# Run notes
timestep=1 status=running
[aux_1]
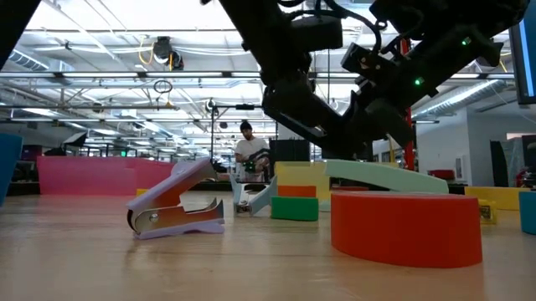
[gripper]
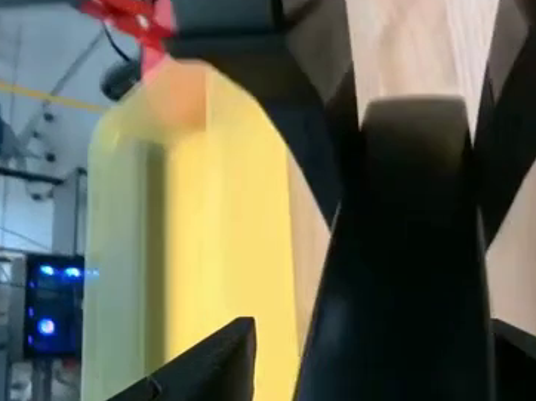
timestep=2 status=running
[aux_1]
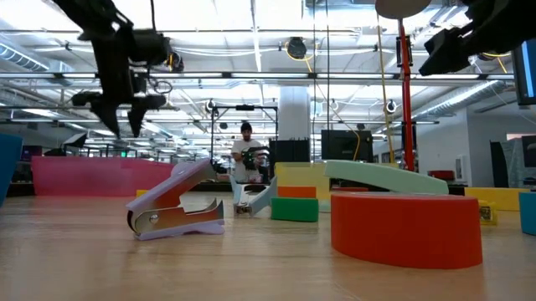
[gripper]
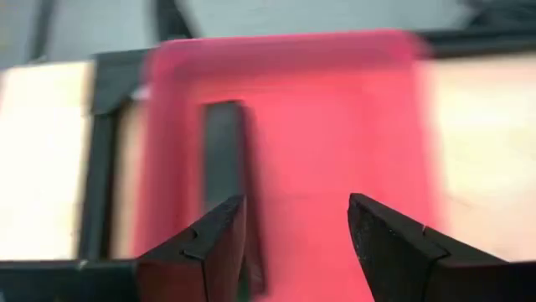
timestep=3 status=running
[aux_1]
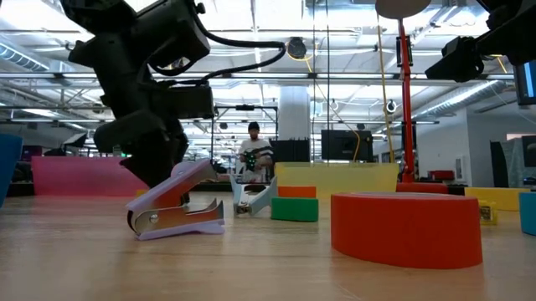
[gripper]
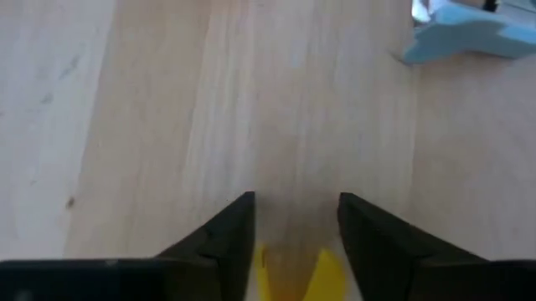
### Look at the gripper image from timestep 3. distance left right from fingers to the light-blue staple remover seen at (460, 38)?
Roughly 0.057 m to the right for the light-blue staple remover seen at (460, 38).

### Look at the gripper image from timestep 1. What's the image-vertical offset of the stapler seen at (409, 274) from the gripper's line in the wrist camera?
Looks like 0.019 m up.

